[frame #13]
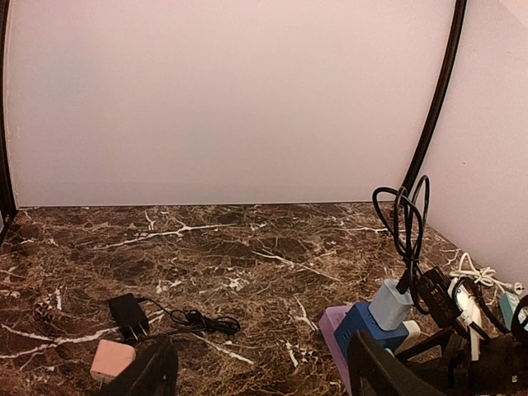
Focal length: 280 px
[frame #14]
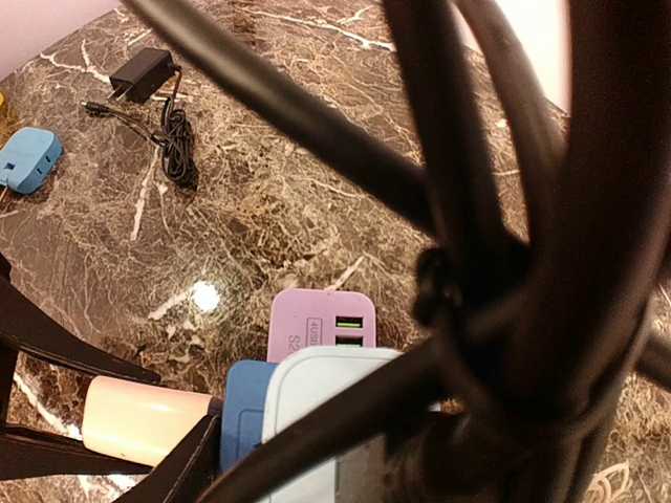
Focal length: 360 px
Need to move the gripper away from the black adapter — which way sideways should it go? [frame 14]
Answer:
Right.
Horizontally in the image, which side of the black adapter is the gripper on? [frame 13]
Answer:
Right.
